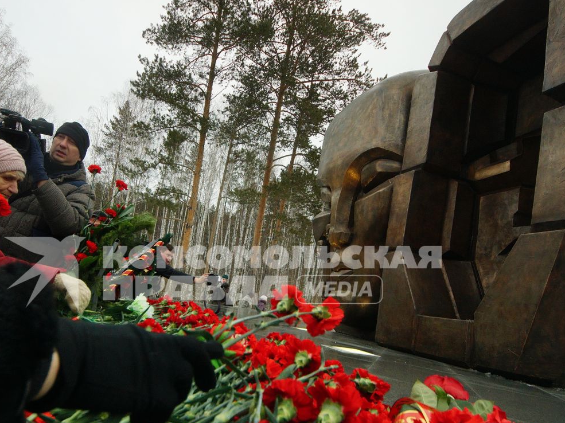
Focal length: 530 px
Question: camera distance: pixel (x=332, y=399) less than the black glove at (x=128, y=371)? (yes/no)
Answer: No

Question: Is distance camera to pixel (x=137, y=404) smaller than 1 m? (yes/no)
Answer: Yes

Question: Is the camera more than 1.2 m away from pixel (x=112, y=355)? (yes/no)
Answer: No

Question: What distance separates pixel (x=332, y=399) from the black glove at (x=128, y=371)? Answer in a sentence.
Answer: Going straight from pixel (x=332, y=399) to the black glove at (x=128, y=371) covers 0.358 m.

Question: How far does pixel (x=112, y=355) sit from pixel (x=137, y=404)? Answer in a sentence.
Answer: The actual distance between pixel (x=137, y=404) and pixel (x=112, y=355) is close to 0.069 m.

